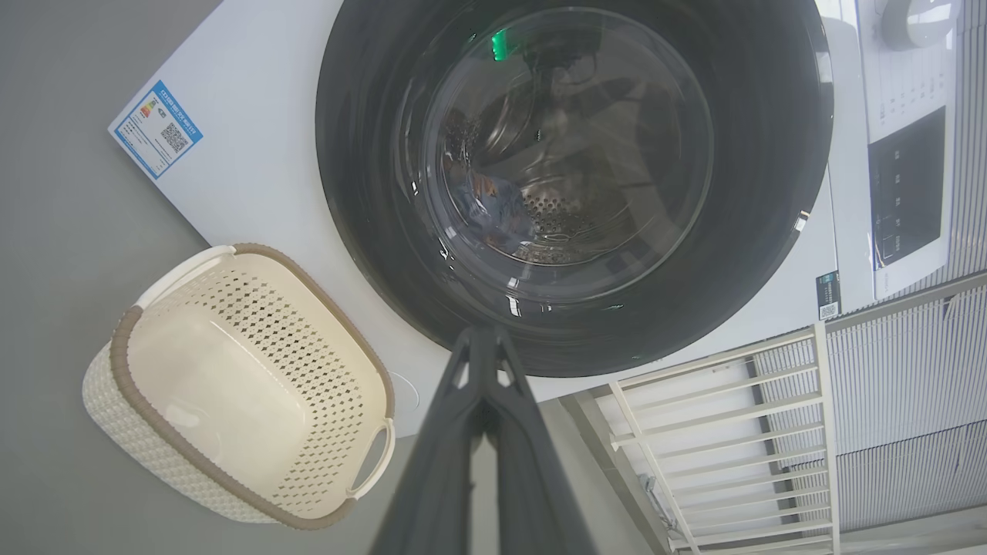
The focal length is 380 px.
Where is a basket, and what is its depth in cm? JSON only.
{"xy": [237, 394], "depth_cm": 47.7}
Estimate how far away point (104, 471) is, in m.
0.33
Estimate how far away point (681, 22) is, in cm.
29.9
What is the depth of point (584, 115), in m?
0.38
